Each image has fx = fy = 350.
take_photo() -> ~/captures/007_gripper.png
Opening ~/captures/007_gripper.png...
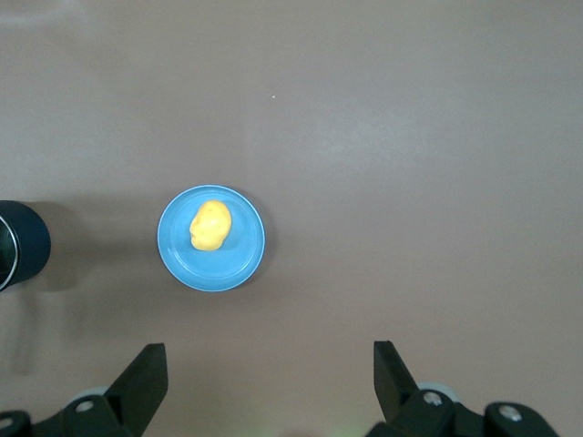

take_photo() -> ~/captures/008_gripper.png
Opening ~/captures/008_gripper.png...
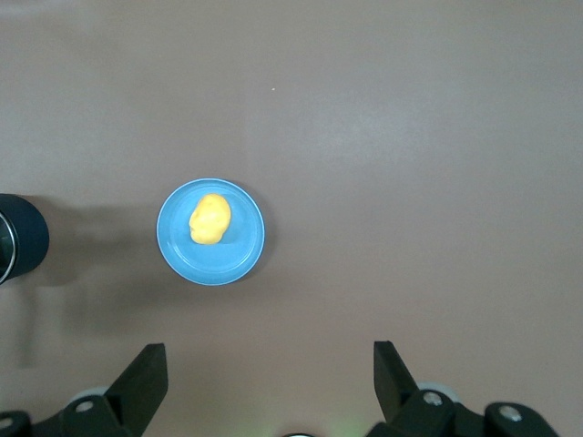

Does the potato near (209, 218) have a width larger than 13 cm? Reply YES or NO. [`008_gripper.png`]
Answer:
NO
